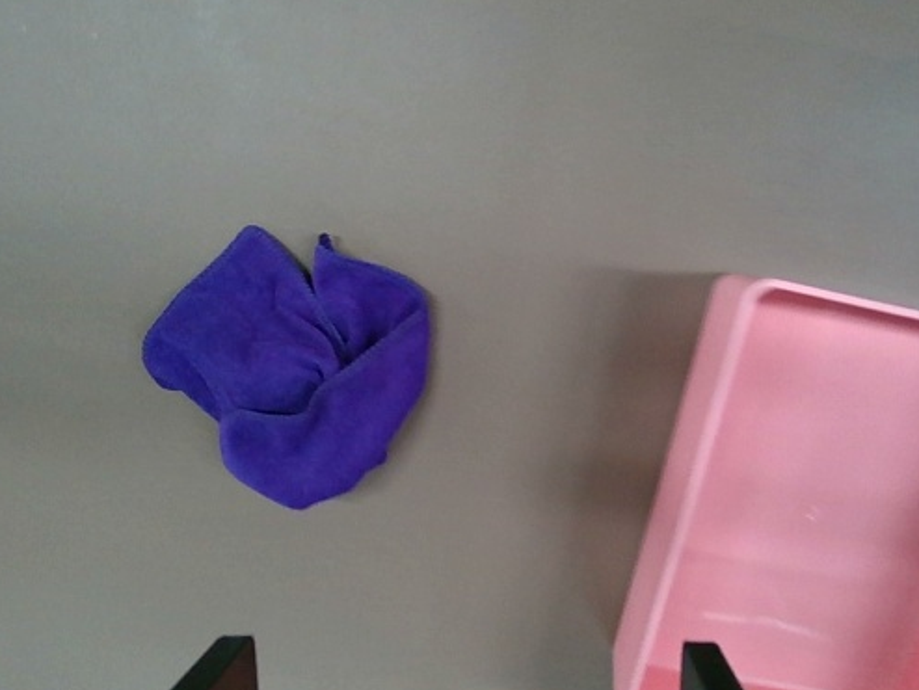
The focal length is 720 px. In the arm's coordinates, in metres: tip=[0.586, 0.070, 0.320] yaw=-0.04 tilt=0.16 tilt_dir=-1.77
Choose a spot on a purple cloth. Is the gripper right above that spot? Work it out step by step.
Purple cloth: pixel (309, 371)
Where the gripper would land: (514, 347)
Offset right in the image ≈ -0.131 m
Offset up in the image ≈ -0.007 m
Image right, in the arm's axes = (cos(yaw), sin(yaw)) = (cos(-0.04), sin(-0.04)) = (0.999, -0.040)
Image up, in the arm's axes = (-sin(yaw), cos(yaw)) = (0.040, 0.999)
Move = offset right × image right + offset up × image up = -0.131 × (0.999, -0.040) + (-0.007) × (0.040, 0.999) = (-0.131, -0.002) m
Target = tip + move = (0.586, 0.070) + (-0.131, -0.002) = (0.455, 0.068) m
Distance to move = √((-0.131)² + (-0.002)²) = 0.131 m
Lined up (within 0.02 m)? 0.131 ≥ 0.02, so no
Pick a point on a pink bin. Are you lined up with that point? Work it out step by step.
Pink bin: pixel (884, 503)
Where the gripper would land: (514, 347)
Offset right in the image ≈ 0.262 m
Offset up in the image ≈ -0.116 m
Image right, in the arm's axes = (cos(yaw), sin(yaw)) = (cos(-0.04), sin(-0.04)) = (0.999, -0.040)
Image up, in the arm's axes = (-sin(yaw), cos(yaw)) = (0.040, 0.999)
Move = offset right × image right + offset up × image up = 0.262 × (0.999, -0.040) + (-0.116) × (0.040, 0.999) = (0.257, -0.126) m
Target = tip + move = (0.586, 0.070) + (0.257, -0.126) = (0.843, -0.056) m
Distance to move = √(0.257² + (-0.126)²) = 0.286 m
Lined up (within 0.02 m)? 0.286 ≥ 0.02, so no
